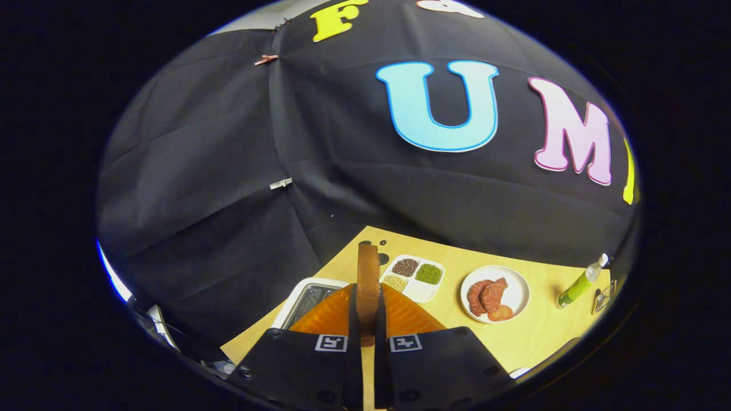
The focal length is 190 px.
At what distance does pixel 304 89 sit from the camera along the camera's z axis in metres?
0.54

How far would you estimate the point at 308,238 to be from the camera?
0.90 m

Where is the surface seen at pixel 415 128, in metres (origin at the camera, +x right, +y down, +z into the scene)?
(0.122, -0.263, 0.447)

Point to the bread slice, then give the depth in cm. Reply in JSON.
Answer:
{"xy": [368, 285], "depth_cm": 11.3}

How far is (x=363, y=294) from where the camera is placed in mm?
108

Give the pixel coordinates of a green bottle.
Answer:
[582, 283]

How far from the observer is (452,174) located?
1.550 ft

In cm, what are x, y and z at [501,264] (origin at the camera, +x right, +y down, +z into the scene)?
(40.0, 18.0, 45.0)

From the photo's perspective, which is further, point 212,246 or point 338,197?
point 338,197

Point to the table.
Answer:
[542,337]

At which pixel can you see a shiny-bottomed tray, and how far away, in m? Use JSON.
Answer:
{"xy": [311, 297], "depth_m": 0.292}

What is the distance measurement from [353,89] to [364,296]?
61.3cm

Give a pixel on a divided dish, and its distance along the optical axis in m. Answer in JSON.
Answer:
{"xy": [415, 277], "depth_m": 0.459}

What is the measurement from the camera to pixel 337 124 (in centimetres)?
57.2

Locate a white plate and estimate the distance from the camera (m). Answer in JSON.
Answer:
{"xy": [517, 288], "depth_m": 0.342}

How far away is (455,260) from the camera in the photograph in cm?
50.8

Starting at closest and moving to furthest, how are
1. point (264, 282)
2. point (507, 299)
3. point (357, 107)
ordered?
point (507, 299) → point (357, 107) → point (264, 282)

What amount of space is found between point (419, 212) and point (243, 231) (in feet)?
2.16

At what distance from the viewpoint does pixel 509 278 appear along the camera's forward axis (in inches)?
14.79

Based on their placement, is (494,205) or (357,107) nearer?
(494,205)

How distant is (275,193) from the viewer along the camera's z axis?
72.9 centimetres

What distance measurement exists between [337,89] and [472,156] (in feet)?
1.58

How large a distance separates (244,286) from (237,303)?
0.351 feet
